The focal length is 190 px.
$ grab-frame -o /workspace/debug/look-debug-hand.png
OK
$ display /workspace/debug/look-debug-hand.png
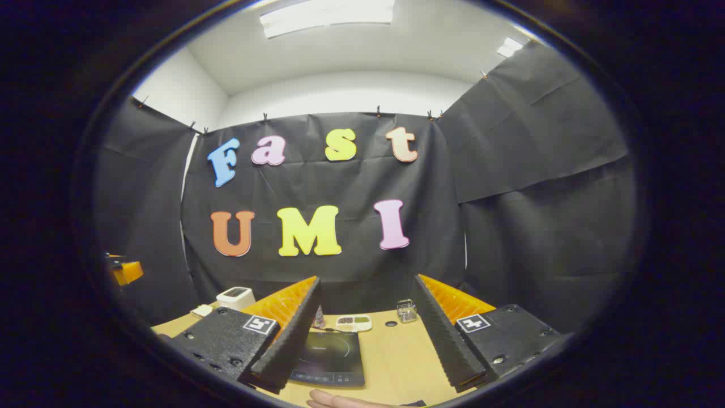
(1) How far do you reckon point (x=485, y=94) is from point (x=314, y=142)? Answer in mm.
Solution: Somewhere around 1116 mm.
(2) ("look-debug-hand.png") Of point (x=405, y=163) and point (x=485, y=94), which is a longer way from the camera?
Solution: Point (x=405, y=163) lies farther out.
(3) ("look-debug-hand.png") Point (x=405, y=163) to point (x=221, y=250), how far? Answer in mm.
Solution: It comes to 1353 mm.
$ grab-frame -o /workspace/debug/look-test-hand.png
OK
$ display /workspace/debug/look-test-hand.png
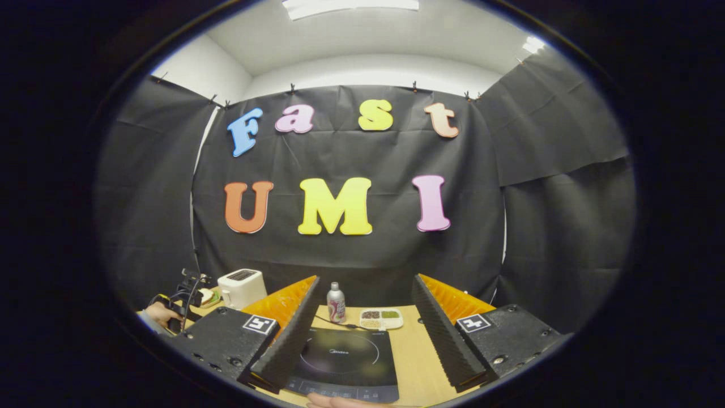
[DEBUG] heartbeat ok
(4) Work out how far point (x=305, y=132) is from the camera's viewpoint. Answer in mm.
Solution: The depth is 925 mm.
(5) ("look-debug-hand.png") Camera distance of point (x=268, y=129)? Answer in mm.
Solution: Depth: 1095 mm.
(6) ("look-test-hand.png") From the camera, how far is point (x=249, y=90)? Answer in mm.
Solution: 1457 mm from the camera.
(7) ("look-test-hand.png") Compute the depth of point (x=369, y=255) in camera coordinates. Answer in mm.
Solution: Estimated at 838 mm.
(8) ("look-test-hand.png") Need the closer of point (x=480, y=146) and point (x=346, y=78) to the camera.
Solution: Point (x=480, y=146), by the look of it.
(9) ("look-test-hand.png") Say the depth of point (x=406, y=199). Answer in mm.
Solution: Its depth is about 867 mm.
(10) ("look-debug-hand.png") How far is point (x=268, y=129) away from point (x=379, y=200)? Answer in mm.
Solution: Somewhere around 997 mm.
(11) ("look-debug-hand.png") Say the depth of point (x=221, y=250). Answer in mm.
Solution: The camera is 876 mm from point (x=221, y=250).
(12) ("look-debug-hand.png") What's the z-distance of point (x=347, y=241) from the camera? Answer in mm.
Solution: That's 996 mm.
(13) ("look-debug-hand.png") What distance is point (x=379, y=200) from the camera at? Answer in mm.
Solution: Depth: 1053 mm.
